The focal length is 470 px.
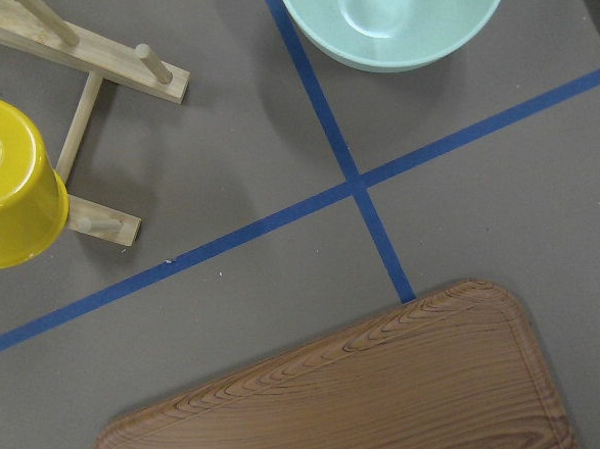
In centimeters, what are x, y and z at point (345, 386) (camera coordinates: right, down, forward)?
(2.9, 10.3, 30.0)

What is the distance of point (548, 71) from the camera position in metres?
0.316

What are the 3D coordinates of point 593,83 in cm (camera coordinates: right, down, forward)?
(19.6, -9.5, 31.5)

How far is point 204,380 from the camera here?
0.316 metres

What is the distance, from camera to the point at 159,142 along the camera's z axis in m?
0.322

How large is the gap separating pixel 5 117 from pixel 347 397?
0.808ft

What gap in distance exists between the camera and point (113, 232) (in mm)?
297

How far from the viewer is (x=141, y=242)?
32.1 cm

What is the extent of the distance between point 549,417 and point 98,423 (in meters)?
0.293

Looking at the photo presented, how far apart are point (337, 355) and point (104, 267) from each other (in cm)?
16.6

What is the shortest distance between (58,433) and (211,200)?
18.7 centimetres

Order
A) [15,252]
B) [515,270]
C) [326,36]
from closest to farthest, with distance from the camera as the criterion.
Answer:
1. [15,252]
2. [326,36]
3. [515,270]

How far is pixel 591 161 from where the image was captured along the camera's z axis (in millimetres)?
314

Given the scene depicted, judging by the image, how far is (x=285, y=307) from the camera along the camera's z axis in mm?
317

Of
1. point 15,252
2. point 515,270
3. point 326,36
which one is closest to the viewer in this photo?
point 15,252

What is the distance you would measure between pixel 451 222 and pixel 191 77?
0.200 meters

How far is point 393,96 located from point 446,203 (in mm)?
80

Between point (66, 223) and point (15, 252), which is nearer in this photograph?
point (15, 252)

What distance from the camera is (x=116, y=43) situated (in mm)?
295

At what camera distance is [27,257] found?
0.271 meters

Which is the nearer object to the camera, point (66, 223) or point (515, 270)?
point (66, 223)

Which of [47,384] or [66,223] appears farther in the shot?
[47,384]

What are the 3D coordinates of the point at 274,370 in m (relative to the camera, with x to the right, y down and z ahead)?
(-0.016, 0.094, 0.302)
